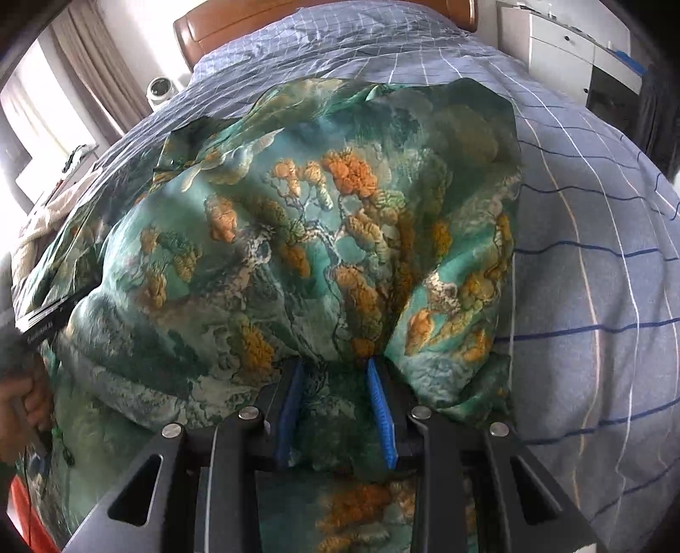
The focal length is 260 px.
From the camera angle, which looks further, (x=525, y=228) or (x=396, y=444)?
(x=525, y=228)

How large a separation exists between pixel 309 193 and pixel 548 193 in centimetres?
15.9

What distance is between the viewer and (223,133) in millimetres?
222

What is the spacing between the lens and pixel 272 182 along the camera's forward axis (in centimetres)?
11.1

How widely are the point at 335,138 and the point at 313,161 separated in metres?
0.016

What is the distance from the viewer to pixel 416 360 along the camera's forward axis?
0.282ft

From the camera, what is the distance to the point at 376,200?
0.096 m

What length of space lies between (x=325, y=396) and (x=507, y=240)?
94 millimetres

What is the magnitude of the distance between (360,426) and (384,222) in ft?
0.248

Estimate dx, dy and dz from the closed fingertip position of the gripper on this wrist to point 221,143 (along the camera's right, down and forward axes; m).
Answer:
(-0.114, -0.187, 0.082)

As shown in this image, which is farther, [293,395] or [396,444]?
[293,395]

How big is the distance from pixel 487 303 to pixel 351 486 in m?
0.080

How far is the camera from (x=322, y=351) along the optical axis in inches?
4.13

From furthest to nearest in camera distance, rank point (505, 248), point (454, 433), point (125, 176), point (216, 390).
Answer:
point (125, 176), point (216, 390), point (505, 248), point (454, 433)

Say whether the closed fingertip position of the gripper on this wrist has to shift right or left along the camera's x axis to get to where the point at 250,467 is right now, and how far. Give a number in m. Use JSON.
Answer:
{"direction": "left", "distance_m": 0.024}

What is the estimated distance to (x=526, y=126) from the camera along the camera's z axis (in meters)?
0.157

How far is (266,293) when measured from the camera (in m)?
0.102

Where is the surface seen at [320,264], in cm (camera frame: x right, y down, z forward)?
(-0.6, -1.2, 10.0)

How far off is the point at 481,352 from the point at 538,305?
0.058 metres

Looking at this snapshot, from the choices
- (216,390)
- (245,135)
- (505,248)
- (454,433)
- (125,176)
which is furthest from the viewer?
(125,176)

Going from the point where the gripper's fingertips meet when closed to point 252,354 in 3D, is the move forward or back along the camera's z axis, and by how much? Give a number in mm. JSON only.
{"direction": "back", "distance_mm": 23}

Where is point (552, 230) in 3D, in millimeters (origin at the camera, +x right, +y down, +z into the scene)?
(130, -38, 113)

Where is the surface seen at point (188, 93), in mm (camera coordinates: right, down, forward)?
(-573, -782, 668)

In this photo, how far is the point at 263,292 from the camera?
10.2 centimetres

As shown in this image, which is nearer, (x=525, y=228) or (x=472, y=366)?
(x=472, y=366)

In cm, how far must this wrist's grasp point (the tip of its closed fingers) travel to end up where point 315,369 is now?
2.6

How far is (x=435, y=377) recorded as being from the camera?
8.0 centimetres
